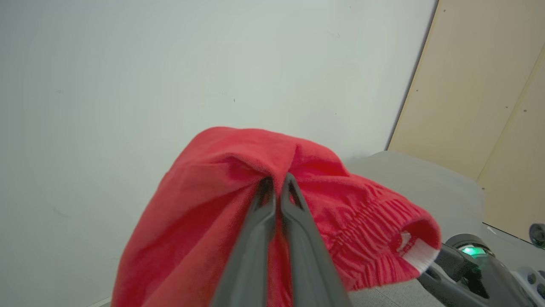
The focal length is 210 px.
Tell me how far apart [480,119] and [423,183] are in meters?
0.520

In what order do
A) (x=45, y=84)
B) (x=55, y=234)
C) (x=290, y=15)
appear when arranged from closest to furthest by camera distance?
(x=45, y=84), (x=55, y=234), (x=290, y=15)

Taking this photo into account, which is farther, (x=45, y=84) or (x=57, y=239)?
(x=57, y=239)

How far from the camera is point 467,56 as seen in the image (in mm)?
957

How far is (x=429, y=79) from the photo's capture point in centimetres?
108.1

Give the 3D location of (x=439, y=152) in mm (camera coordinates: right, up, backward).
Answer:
(918, 59, -1118)

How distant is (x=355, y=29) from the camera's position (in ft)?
2.640

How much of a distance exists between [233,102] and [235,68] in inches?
3.69

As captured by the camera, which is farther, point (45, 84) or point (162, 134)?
point (162, 134)

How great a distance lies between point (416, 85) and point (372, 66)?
340 millimetres

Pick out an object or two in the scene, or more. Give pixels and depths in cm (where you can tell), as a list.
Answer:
- red clothing (222, 192)
- beige panel (489, 94): 92.2 cm
- grey seat (425, 183): 85.7 cm

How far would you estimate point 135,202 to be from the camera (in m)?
0.498

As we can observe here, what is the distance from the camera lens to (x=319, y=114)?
88.3 cm

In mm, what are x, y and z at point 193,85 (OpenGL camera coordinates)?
(-195, 190, -507)

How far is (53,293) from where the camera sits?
42.9 cm

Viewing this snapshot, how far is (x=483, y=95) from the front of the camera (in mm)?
941

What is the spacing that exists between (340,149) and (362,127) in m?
0.214

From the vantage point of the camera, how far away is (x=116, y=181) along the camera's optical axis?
1.494 feet
